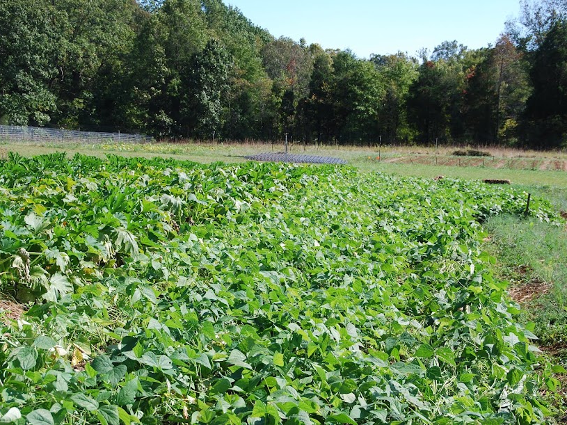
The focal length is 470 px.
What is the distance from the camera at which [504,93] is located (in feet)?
152

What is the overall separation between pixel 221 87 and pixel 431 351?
161 feet

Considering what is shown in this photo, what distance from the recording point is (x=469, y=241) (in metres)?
7.06

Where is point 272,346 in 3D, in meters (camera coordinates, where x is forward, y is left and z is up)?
(2.86, 0.07, -0.82)

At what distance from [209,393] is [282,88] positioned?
54.2 m

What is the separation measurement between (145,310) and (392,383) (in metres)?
1.83

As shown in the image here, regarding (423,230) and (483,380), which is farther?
(423,230)

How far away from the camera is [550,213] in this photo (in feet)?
35.7

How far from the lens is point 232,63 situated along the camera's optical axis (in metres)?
49.9

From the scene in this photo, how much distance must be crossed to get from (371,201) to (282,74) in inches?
2120

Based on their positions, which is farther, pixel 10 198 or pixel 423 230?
pixel 423 230

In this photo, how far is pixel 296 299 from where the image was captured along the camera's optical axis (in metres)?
3.86

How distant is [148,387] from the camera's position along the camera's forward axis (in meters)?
2.40

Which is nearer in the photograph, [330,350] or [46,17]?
[330,350]

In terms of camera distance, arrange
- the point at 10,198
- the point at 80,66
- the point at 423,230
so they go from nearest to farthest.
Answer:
the point at 10,198
the point at 423,230
the point at 80,66

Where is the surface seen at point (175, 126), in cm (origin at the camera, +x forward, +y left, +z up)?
(4892, 1120, 889)

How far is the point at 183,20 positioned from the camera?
158 feet

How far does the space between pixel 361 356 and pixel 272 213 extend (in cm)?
419

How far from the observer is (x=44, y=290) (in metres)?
3.75

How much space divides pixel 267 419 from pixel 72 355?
4.54 ft

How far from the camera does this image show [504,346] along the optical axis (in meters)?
3.43

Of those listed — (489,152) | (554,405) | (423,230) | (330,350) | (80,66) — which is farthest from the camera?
(80,66)

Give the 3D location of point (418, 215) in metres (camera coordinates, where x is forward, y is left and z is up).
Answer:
(8.63, -2.48, -0.05)
